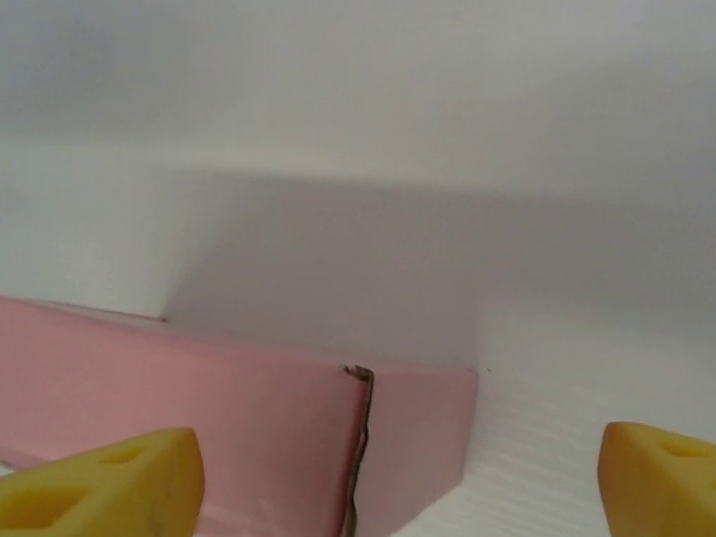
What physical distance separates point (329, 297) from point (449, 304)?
0.169 ft

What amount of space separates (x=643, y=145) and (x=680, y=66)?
33mm

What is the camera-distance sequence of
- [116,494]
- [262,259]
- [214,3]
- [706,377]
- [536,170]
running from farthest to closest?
[214,3]
[262,259]
[536,170]
[706,377]
[116,494]

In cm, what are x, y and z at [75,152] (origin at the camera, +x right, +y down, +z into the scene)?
(-15.7, -6.5, 31.4)

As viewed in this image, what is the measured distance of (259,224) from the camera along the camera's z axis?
25.3 cm

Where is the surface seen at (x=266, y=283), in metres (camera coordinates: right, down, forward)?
(-0.040, 0.006, 0.245)

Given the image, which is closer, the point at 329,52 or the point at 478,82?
the point at 478,82

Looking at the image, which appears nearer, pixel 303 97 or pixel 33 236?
pixel 303 97

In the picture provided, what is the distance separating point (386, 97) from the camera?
23.9cm

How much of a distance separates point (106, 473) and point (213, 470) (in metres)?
0.039

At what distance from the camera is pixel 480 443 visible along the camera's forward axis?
19.6cm

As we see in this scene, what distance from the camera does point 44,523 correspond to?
0.253 feet

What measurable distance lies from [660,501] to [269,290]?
7.48 inches

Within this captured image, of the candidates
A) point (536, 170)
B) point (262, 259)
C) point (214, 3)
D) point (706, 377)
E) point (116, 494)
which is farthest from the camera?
point (214, 3)

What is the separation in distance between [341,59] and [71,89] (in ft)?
0.577

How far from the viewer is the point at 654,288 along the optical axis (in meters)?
0.181

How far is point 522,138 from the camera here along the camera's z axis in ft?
0.691

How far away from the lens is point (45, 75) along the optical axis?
0.339m

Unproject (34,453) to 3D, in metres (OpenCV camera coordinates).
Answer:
(-0.078, 0.044, 0.139)

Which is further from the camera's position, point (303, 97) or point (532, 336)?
point (303, 97)

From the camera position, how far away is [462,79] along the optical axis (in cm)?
22.6

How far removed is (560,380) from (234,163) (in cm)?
17.6

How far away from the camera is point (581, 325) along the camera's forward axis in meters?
0.189
